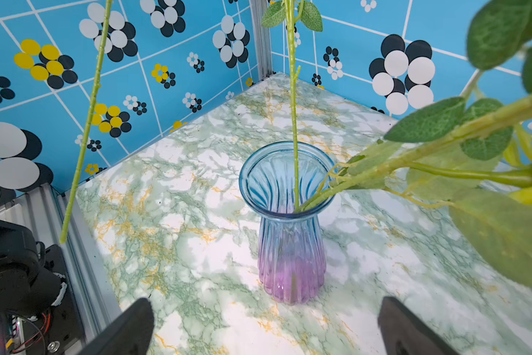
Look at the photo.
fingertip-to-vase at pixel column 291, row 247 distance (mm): 191
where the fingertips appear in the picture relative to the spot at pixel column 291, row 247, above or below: below
